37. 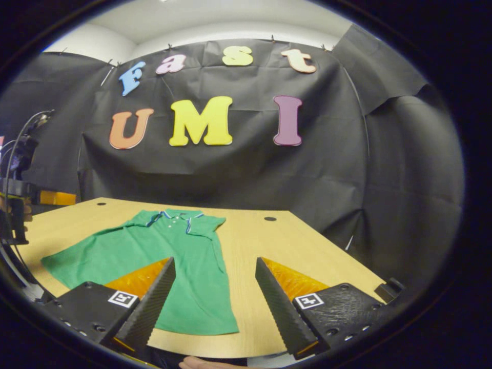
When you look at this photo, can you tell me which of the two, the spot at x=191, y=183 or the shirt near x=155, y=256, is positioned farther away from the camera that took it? spot at x=191, y=183
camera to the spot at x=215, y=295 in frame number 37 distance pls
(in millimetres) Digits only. 222
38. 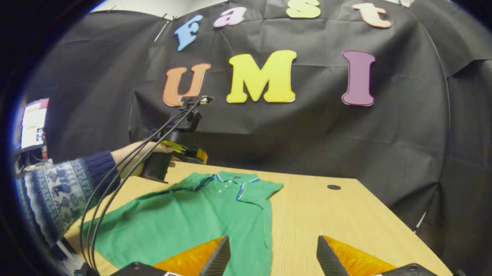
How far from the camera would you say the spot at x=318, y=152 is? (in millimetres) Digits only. 744
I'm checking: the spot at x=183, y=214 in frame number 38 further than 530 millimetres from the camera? No
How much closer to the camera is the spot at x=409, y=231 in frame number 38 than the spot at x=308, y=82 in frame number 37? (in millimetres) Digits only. 502
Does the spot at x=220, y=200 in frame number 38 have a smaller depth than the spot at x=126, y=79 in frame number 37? Yes
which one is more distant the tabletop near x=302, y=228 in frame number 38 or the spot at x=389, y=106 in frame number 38 spot at x=389, y=106 in frame number 38
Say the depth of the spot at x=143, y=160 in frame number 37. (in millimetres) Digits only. 773
